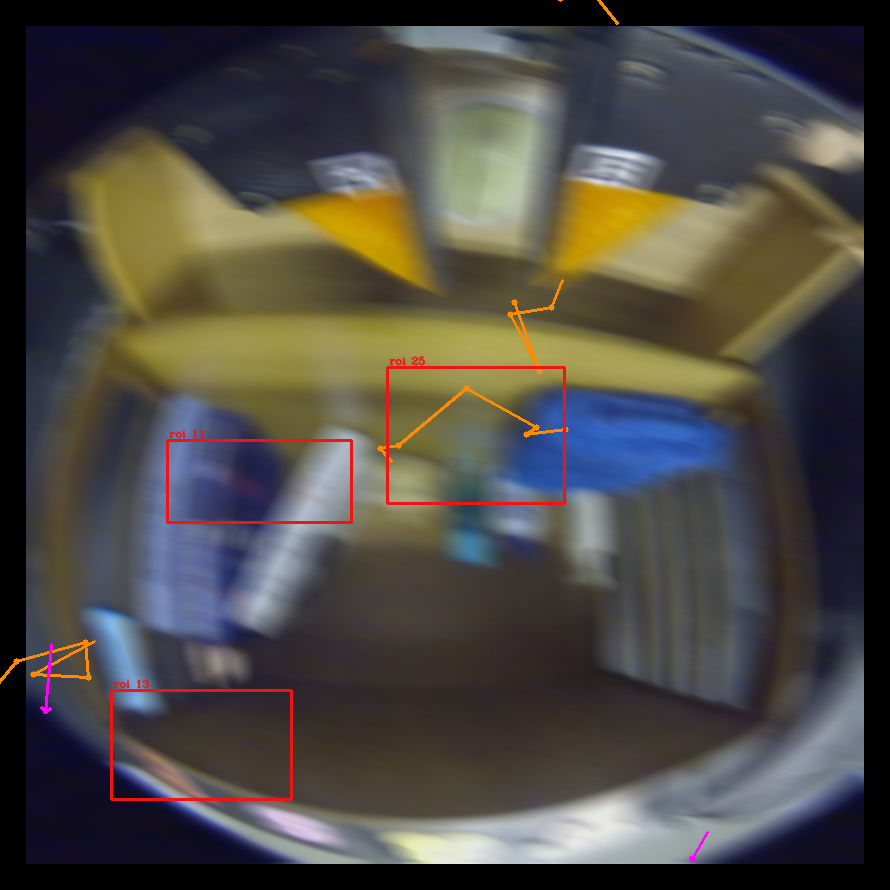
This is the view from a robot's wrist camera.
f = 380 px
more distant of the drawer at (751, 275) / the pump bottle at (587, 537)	the pump bottle
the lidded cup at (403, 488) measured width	7.6 cm
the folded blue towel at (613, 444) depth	28.1 cm
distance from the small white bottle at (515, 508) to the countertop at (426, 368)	26.7 cm
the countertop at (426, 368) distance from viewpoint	26.8 cm
